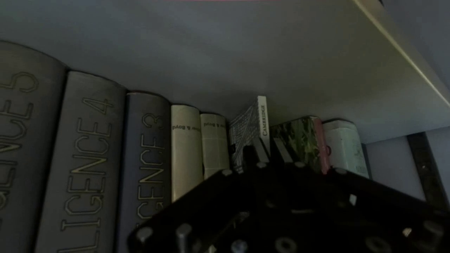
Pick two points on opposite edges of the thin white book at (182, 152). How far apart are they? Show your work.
Real size ~ 2.5 cm
Opposite edges: (172, 153), (202, 152)
Apparent size = sqrt((202 - 172)**2 + (153 - 152)**2) = 30 px
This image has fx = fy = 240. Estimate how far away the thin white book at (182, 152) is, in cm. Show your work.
Depth = focal length * real size / apparent size = 240 * 2.5 / 30 = 20.0 cm
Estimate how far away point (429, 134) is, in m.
0.250
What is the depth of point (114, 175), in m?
0.150
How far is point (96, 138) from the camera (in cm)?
14.7
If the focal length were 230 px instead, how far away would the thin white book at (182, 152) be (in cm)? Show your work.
Depth = focal length * real size / apparent size = 230 * 2.5 / 30 = 19.2 cm
